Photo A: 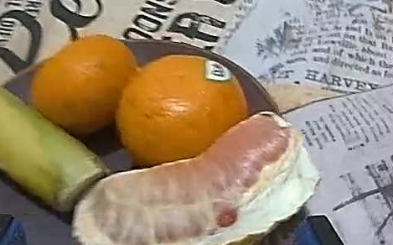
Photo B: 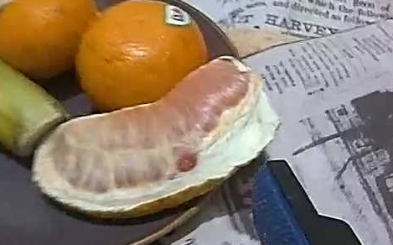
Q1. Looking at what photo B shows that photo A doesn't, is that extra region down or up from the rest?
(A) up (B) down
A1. B

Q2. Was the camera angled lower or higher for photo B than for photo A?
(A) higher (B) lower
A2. B

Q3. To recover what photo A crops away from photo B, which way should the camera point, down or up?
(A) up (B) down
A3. B

